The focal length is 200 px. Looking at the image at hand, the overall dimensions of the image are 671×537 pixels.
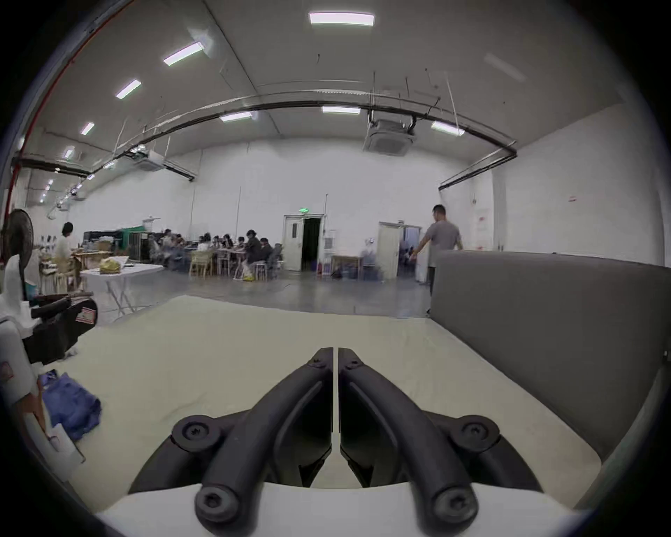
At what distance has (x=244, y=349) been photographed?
74.5 centimetres

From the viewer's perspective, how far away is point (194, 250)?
4.562 m

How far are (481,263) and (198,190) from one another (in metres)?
9.609

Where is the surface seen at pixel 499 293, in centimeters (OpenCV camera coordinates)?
(71.4, 10.5, 66.7)

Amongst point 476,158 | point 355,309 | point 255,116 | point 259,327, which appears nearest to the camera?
point 259,327

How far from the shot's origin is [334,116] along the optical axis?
537.4 cm

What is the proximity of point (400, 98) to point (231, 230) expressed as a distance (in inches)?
282.07

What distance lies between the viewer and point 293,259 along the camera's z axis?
7.425 metres

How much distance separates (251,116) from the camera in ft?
14.400

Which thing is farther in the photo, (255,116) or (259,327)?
(255,116)

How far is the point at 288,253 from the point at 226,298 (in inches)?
172.99

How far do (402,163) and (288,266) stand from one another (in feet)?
20.012

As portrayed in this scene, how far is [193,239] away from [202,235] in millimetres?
513

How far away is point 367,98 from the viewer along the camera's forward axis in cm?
411.0

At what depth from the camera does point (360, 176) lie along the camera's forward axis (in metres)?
7.026

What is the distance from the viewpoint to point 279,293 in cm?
400.0

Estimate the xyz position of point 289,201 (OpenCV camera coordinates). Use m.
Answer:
(-1.746, -2.541, 7.109)

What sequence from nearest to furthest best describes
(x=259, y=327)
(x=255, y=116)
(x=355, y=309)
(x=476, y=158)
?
1. (x=259, y=327)
2. (x=355, y=309)
3. (x=255, y=116)
4. (x=476, y=158)

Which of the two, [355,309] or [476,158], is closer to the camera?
[355,309]

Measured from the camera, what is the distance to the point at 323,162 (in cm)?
694.4

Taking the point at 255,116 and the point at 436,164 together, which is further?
the point at 436,164

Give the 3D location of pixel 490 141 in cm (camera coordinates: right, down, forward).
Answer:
(348.0, -286.7, 294.6)

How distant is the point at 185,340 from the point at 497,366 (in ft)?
4.558
